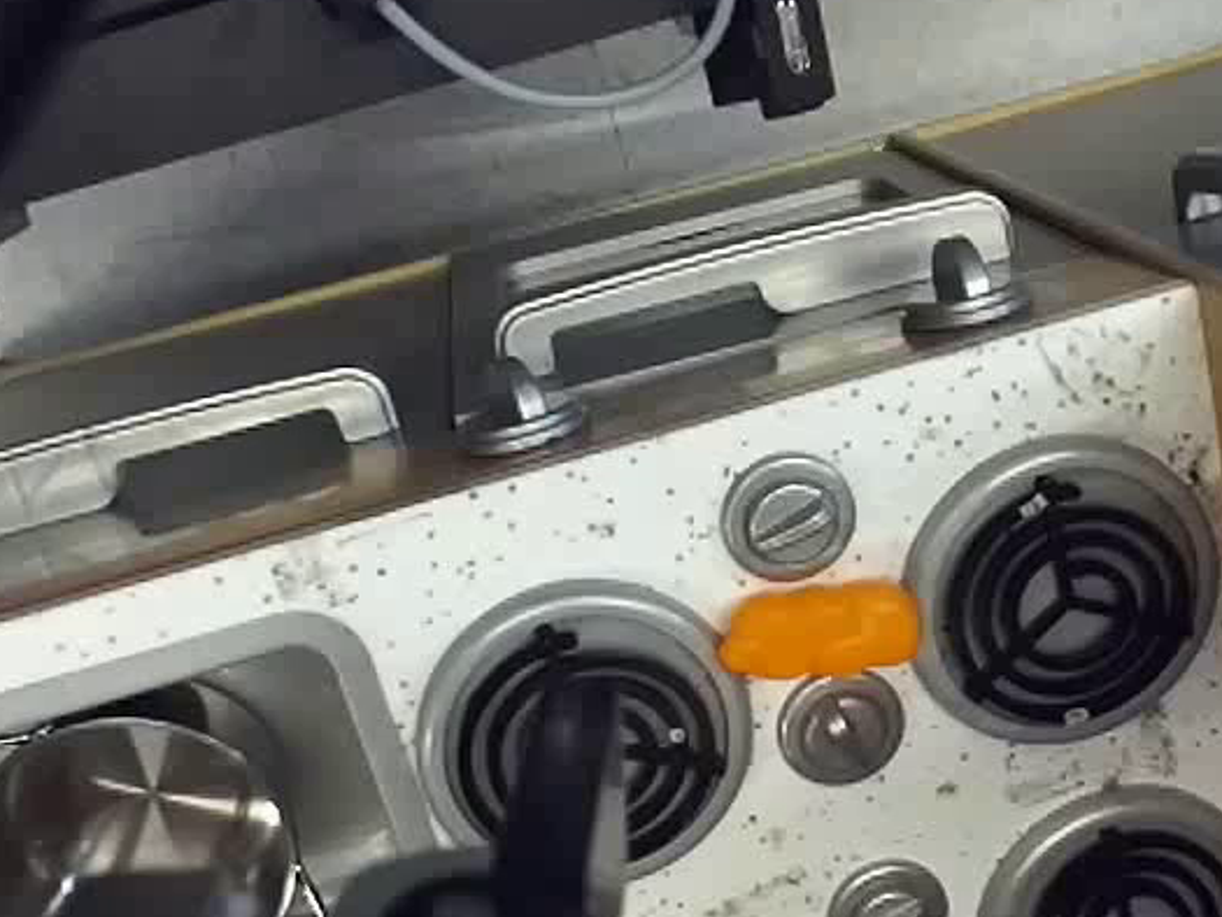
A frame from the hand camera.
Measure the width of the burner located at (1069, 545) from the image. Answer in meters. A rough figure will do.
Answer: roughly 0.12 meters
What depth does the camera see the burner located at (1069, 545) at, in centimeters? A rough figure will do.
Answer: Estimated at 67 centimeters.
